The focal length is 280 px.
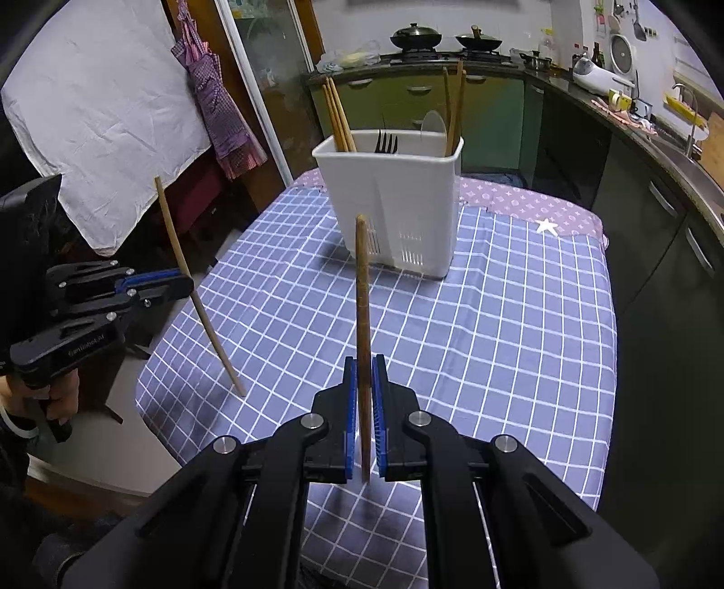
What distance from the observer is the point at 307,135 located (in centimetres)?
143.8

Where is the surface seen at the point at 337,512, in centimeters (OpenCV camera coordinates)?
(-1.9, 19.2, 19.8)

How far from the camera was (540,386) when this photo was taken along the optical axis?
0.226 meters

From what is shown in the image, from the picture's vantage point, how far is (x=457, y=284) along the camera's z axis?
12.54 inches

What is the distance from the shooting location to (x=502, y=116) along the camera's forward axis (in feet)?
4.069

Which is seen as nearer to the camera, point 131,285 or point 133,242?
point 131,285

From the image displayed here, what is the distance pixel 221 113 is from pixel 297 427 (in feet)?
4.417

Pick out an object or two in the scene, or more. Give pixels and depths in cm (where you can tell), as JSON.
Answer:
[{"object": "white sheet", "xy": [104, 113]}, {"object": "table", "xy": [497, 317], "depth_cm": 28.3}, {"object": "darker wooden chopstick", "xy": [362, 295]}]

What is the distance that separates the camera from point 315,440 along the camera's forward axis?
2.88 inches

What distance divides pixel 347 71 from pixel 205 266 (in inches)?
60.55

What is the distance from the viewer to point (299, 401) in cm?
27.3

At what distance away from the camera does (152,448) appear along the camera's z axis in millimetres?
958

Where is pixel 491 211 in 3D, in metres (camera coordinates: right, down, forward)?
(0.205, -0.135, 0.383)

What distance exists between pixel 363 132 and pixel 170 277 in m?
0.244

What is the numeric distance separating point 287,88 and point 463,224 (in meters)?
1.395

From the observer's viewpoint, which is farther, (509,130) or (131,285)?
(509,130)

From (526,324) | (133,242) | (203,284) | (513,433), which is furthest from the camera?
(133,242)

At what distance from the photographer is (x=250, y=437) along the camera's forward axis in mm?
256
